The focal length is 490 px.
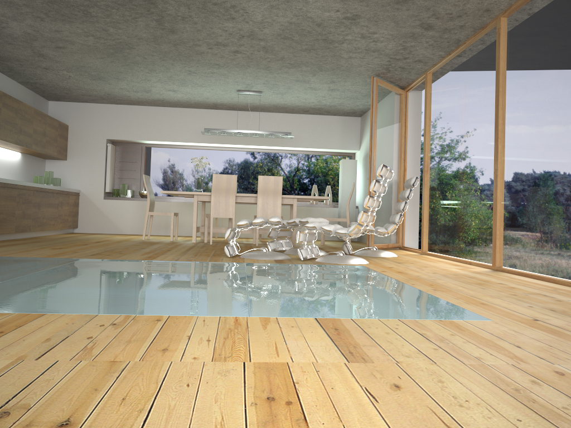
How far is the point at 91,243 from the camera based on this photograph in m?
6.51

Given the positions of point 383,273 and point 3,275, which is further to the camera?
point 383,273

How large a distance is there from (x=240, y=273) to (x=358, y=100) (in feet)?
17.7

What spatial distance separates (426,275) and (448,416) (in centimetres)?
299

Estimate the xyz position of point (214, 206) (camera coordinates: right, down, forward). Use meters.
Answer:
(-1.02, 0.11, 7.16)

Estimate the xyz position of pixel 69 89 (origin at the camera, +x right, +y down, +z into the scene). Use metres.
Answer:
(-3.63, -1.85, 8.31)

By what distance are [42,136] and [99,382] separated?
7.81 meters

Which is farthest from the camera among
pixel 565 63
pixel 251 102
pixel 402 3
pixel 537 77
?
pixel 251 102

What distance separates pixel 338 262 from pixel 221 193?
288 cm

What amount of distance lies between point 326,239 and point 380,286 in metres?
6.40

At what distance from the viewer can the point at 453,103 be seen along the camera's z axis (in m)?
5.79

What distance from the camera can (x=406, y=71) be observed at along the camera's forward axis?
665cm

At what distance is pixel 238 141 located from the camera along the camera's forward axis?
31.4ft

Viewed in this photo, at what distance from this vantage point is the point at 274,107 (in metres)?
9.15

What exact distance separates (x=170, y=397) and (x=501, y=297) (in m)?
2.39

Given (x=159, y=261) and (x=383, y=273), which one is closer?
(x=383, y=273)

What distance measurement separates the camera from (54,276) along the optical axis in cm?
323

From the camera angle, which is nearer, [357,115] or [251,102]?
[251,102]

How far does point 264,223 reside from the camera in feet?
16.3

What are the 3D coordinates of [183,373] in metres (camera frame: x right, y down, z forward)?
(-0.28, 0.48, 1.36)

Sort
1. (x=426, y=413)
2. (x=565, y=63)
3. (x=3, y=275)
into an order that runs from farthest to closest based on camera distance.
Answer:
(x=565, y=63), (x=3, y=275), (x=426, y=413)

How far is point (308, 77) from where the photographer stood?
23.3 ft

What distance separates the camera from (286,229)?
6130 millimetres
